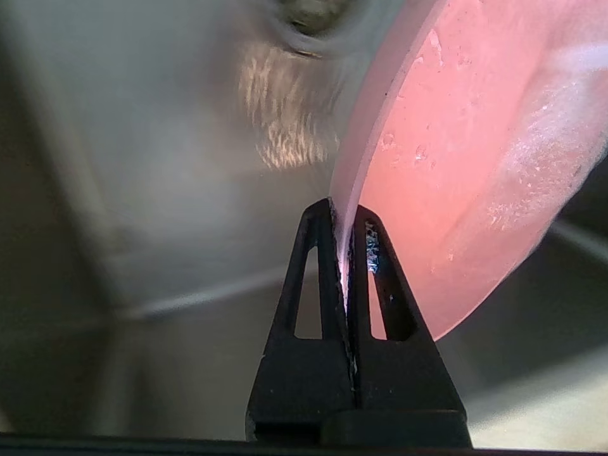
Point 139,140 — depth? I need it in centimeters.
34.4 cm
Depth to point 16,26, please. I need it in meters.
0.288 m
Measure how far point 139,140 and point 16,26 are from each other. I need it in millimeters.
111 mm
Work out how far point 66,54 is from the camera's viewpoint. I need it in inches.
12.0 in
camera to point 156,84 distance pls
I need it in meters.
0.333 m
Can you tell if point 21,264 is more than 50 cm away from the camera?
no
